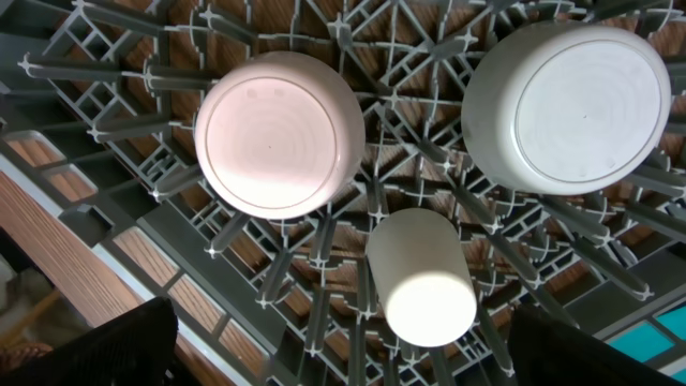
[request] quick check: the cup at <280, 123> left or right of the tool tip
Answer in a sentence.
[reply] Measured against the claw, the cup at <280, 123> lies left.
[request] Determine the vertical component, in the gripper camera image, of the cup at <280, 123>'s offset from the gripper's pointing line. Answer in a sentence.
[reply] The TCP, moving up or down in the tool frame to center on the cup at <280, 123>, needs to go 19 mm up.
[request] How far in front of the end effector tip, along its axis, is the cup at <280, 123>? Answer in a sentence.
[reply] The forward distance from the fingertips along the approach axis to the cup at <280, 123> is 132 mm.
